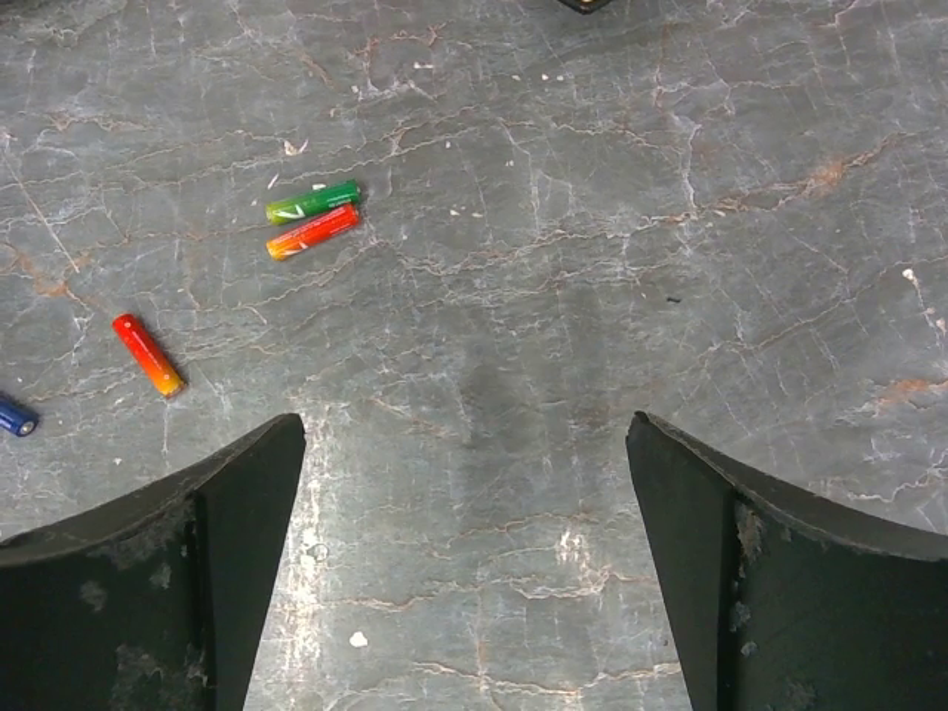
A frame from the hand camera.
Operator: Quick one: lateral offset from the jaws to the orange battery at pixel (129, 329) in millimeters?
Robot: left 151 mm
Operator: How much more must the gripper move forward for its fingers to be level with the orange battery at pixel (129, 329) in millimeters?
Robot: around 96 mm
